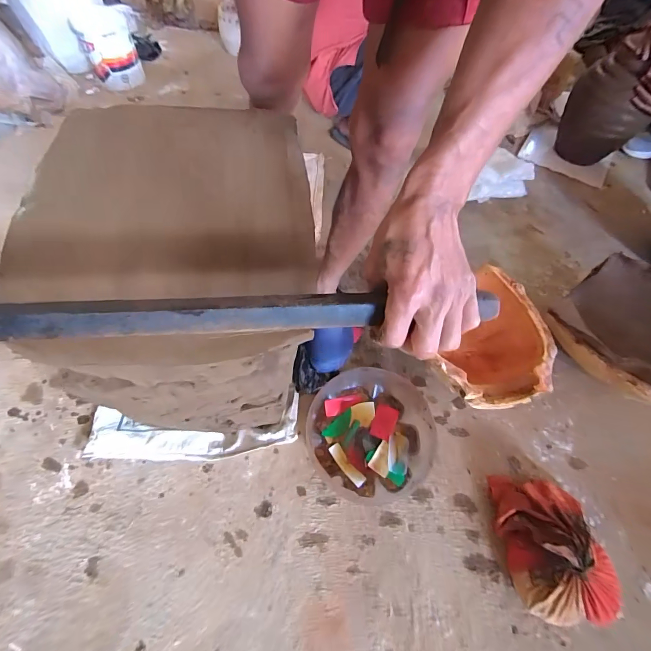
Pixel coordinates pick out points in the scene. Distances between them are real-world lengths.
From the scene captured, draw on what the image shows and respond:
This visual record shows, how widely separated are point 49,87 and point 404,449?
164.2 centimetres

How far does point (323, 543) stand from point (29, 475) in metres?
0.597

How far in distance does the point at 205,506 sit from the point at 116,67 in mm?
1572

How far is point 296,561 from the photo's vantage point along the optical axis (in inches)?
25.79

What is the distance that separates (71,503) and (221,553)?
0.312m

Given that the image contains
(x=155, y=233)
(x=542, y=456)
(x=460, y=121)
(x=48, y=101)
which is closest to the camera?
(x=460, y=121)

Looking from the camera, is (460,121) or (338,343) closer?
(460,121)

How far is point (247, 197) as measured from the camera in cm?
46.7

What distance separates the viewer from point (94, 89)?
54.02 inches

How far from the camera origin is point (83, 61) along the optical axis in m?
1.379

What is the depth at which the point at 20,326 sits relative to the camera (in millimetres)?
285

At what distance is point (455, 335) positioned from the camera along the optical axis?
0.299 metres

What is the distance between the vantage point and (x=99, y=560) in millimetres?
643

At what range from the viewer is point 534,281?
1015 millimetres

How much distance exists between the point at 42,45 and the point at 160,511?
1692mm

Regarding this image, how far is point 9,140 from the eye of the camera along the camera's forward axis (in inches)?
47.52

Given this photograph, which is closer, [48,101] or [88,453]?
[88,453]

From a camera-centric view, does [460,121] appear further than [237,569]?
No

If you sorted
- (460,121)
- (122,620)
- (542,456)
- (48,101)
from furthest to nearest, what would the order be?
(48,101)
(542,456)
(122,620)
(460,121)

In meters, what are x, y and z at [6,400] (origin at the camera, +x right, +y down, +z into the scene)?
(-0.706, 0.165, 0.788)

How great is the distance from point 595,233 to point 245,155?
1.204 m

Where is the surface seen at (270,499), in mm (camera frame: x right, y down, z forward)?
(-109, 345, 707)

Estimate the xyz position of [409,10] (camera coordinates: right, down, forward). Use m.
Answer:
(0.089, -0.335, 0.379)
